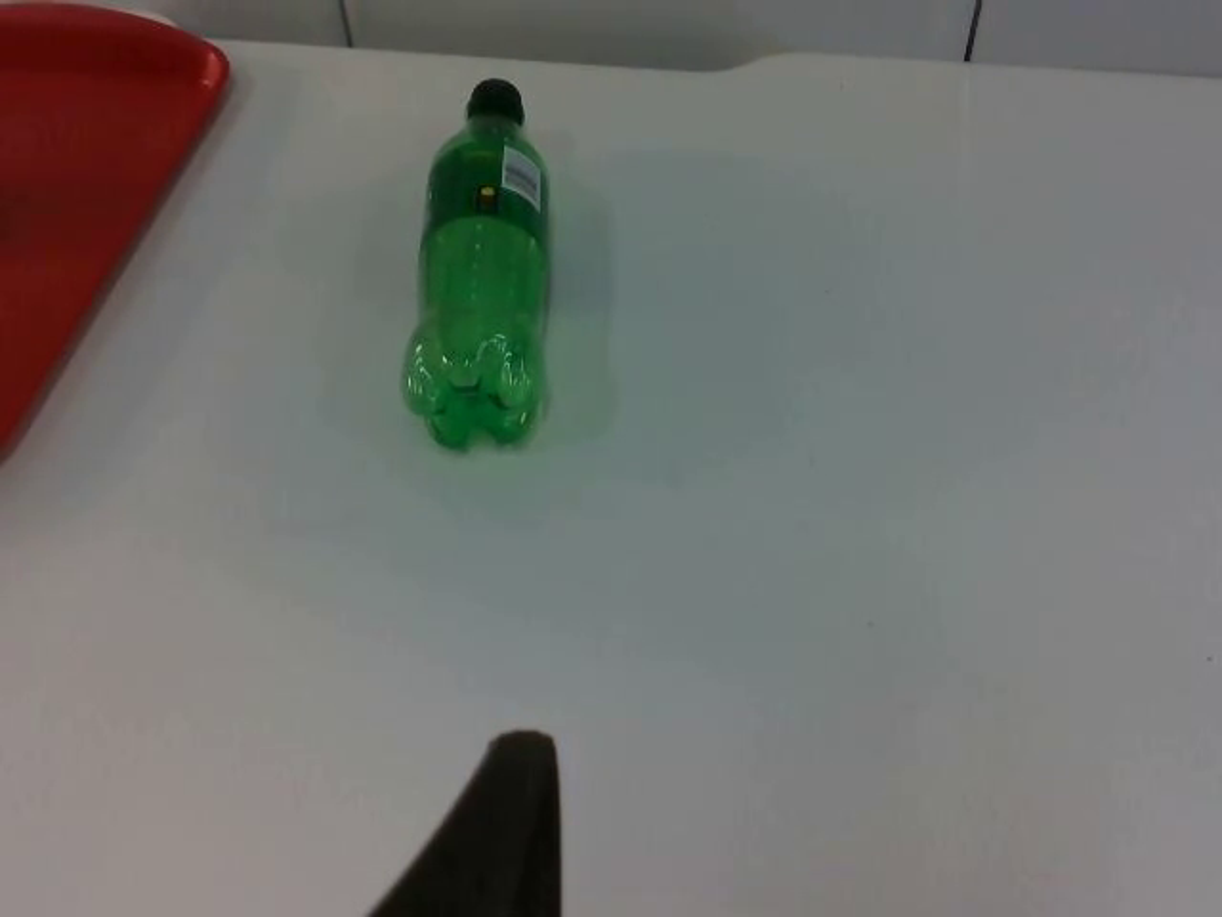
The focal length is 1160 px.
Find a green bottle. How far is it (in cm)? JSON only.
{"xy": [472, 367], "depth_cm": 48.9}
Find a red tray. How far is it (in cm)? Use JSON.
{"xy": [107, 94], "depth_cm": 71.3}
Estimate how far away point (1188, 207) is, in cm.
61.8
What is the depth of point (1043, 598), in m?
0.460
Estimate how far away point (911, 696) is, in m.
0.434
